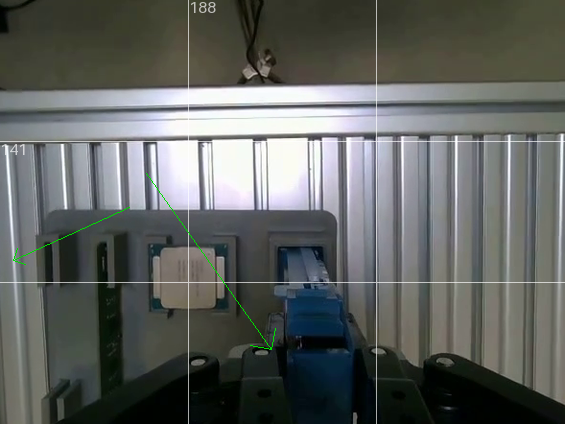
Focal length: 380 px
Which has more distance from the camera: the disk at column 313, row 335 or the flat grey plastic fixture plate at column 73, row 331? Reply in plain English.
The flat grey plastic fixture plate is further.

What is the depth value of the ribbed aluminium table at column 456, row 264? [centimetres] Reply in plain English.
Its depth is about 27.8 cm.

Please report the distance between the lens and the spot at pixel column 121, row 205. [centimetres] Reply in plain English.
27.0 cm from the camera.

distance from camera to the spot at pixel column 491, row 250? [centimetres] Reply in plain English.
It's roughly 27.8 cm from the lens.

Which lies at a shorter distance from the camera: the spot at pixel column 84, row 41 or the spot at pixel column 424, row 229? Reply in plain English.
The spot at pixel column 424, row 229 is closer to the camera.

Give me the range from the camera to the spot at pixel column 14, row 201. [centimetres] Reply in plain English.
Looks like 26.9 cm.

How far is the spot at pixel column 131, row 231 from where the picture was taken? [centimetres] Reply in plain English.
Roughly 26.4 cm from the viewpoint.

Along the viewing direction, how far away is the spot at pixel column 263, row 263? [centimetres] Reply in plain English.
Maybe 26.9 cm.

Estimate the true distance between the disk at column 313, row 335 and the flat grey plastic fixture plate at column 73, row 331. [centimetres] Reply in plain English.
Straight line: 22.2 cm.

